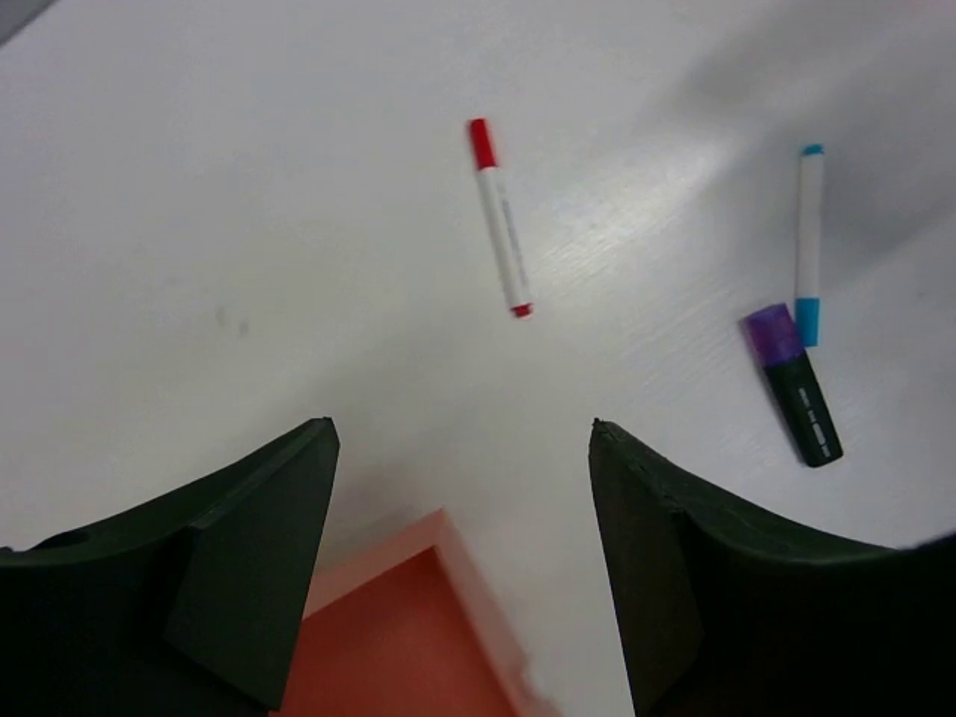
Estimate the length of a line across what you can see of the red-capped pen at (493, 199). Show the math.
Actual size ≈ 12.4 cm
Opposite edges: (473, 120), (524, 317)
Size in the image = √((524 − 473)² + (317 − 120)²) = 203 px
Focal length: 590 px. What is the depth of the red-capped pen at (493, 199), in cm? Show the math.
Distance from the camera = focal length × actual size ÷ size in the image = 590 × 12.4 ÷ 203 = 36.0 cm
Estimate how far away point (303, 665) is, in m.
0.320
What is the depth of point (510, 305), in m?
0.369
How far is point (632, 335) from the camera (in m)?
0.368
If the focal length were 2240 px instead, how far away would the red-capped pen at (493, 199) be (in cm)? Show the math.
Distance from the camera = focal length × actual size ÷ size in the image = 2240 × 12.4 ÷ 203 = 136.8 cm
